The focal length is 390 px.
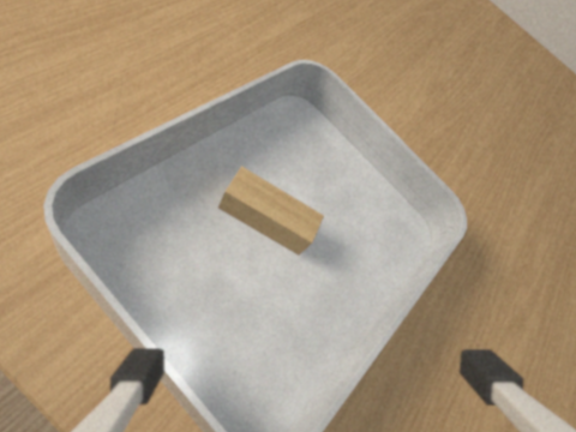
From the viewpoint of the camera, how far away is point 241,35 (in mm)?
390

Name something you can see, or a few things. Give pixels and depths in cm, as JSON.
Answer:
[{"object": "block", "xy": [270, 211], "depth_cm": 27.5}, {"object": "tray", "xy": [239, 283], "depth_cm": 27.1}]

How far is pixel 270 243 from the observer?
0.966ft

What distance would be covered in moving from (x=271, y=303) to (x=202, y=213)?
0.083 m

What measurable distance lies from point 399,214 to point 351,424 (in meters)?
0.179

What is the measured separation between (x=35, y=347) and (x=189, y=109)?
205mm

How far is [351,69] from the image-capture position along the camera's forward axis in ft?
1.407

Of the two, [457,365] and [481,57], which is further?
[481,57]

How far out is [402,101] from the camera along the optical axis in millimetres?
436

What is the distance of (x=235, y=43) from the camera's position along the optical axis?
1.250 feet

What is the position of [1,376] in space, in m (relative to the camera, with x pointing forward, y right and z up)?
(0.761, -0.566, -0.316)

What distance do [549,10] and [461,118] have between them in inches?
12.60

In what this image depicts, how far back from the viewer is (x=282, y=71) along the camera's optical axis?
0.323 metres

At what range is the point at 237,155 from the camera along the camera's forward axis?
0.319 meters

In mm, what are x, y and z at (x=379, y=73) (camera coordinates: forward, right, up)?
(444, 105, 163)

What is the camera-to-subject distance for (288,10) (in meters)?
0.436

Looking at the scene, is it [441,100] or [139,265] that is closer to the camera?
[139,265]

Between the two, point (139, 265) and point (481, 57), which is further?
point (481, 57)
